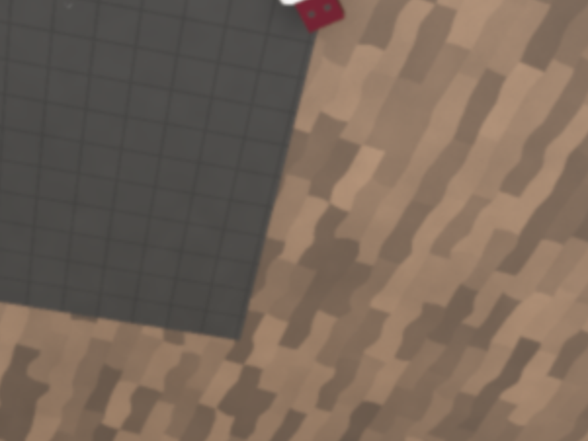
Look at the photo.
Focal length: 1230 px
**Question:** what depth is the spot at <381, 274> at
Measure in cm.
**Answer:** ~44.5 cm

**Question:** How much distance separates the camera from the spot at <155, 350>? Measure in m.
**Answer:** ~0.469 m

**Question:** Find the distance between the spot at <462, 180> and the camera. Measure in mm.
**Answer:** ~419 mm

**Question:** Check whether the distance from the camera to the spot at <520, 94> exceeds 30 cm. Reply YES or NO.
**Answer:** YES

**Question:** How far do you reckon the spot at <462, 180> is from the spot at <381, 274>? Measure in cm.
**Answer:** ~4.9 cm

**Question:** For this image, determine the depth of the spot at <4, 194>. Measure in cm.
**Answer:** ~42.4 cm

